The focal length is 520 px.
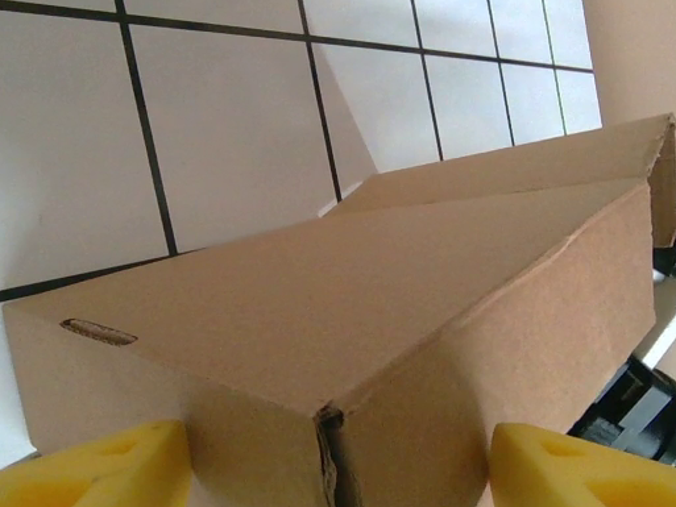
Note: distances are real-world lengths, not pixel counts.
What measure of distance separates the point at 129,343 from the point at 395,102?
0.829ft

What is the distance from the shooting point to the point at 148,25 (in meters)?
0.216

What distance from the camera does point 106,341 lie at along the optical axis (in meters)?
0.113

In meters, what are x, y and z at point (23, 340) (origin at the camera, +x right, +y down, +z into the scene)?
(-0.098, 0.027, 0.160)

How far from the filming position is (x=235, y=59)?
24.5 cm

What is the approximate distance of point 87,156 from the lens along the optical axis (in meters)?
0.196

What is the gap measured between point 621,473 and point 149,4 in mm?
232

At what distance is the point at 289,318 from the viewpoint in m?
0.108

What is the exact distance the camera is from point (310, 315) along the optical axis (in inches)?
4.21

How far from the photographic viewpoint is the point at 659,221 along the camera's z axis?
20.6 centimetres

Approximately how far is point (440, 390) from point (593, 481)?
2.5 cm

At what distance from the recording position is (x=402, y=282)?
11.6cm

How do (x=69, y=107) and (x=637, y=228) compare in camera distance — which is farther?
(x=69, y=107)

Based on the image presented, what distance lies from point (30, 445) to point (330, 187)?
0.177m

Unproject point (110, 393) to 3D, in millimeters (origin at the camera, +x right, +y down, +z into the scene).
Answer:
(-51, 32, 116)

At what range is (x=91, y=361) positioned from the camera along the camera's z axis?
0.120 m

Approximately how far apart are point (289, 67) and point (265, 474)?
22.8cm

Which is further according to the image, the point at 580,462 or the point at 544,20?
the point at 544,20

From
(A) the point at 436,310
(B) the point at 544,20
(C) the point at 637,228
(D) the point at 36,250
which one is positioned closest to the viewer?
(A) the point at 436,310

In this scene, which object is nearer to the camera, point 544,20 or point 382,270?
point 382,270

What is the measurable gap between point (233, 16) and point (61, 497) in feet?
0.749

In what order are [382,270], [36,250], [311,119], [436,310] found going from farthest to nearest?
[311,119]
[36,250]
[382,270]
[436,310]

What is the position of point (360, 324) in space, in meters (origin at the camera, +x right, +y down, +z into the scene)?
(0.004, 0.013, 0.097)
